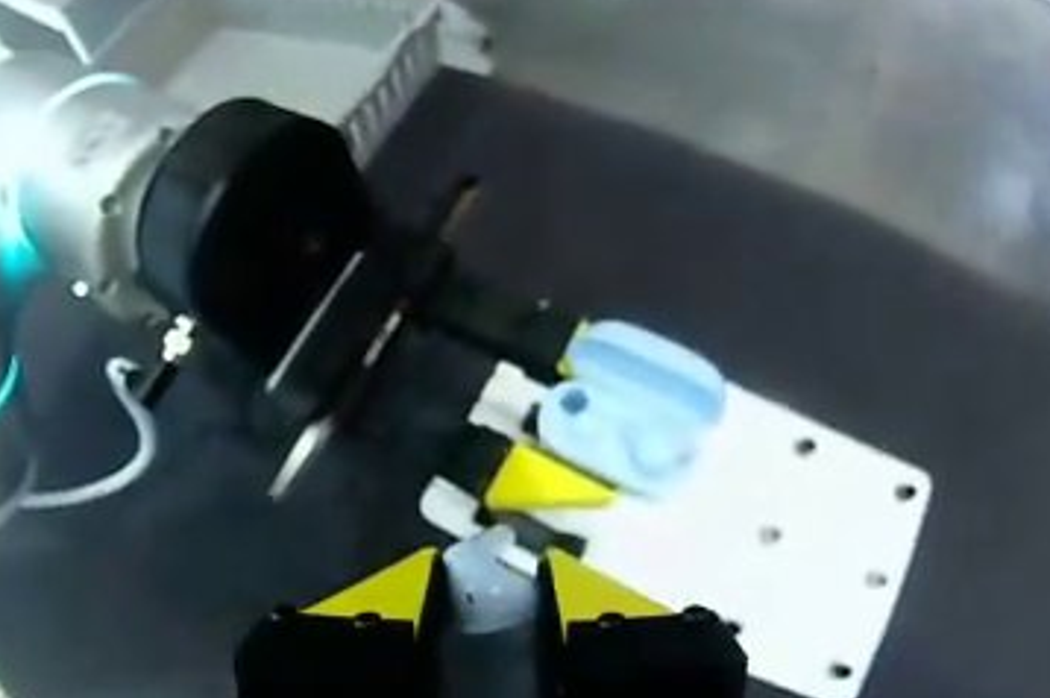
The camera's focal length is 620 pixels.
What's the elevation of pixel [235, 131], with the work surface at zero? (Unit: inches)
10.3
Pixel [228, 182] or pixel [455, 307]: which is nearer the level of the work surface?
pixel [455, 307]
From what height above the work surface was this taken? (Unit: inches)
14.5
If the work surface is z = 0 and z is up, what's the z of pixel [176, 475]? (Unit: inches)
0.0
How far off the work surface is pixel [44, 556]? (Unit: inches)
0.0
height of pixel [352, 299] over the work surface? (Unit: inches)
7.5
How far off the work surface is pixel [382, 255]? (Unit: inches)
7.5
